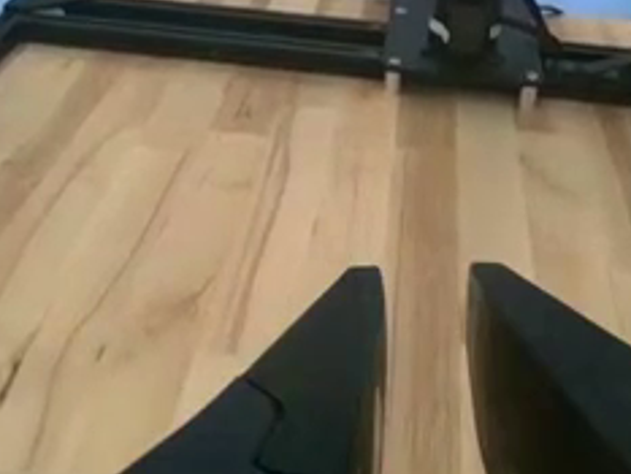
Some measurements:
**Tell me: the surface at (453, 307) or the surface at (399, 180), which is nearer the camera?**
the surface at (453, 307)

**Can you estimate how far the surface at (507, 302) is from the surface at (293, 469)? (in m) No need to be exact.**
0.04 m

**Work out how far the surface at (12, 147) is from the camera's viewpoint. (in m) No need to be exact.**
0.59 m

